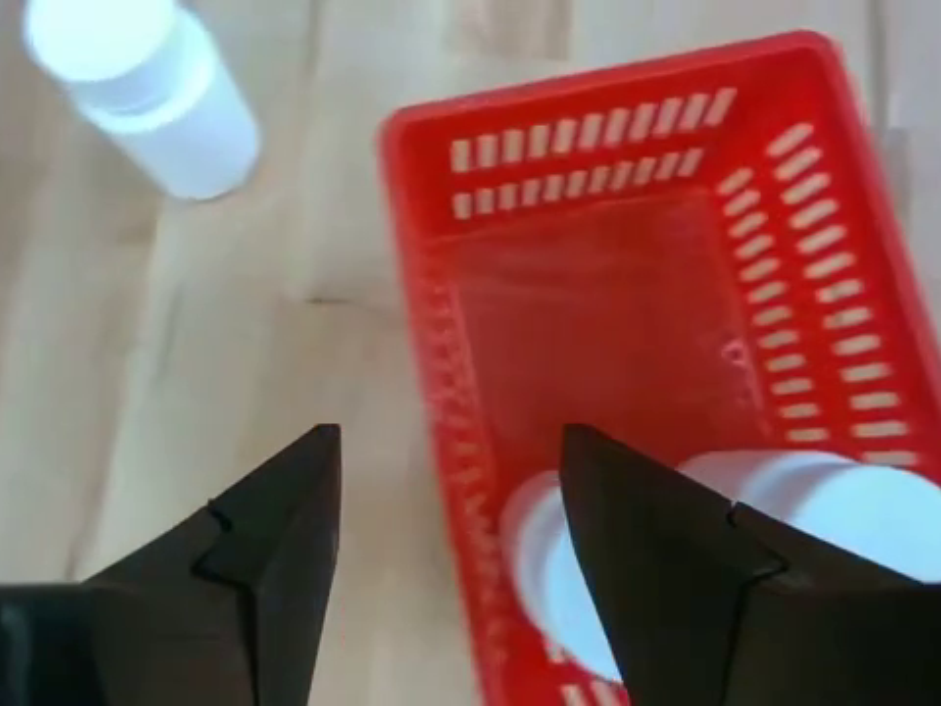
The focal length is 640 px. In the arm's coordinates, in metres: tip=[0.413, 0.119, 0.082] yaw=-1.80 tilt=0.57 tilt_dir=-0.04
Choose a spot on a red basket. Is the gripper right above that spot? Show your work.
Red basket: at (657, 281)
Spot straight below the gripper: (469, 463)
Error right in the picture ≈ 0.059 m
Error up in the picture ≈ 0.058 m
Picture right, in the arm's axes = (cos(yaw), sin(yaw)) = (cos(-1.80), sin(-1.80)) = (-0.227, -0.974)
Picture up, in the arm's axes = (-sin(yaw), cos(yaw)) = (0.974, -0.227)
Move = error right × picture right + error up × picture up = 0.059 × (-0.227, -0.974) + 0.058 × (0.974, -0.227) = (0.043, -0.071) m
Target = tip + move = (0.413, 0.119) + (0.043, -0.071) = (0.456, 0.048) m
Length of the move = √(0.043² + (-0.071)²) = 0.083 m
Lined up (within 0.02 m)? 0.083 ≥ 0.02, so no
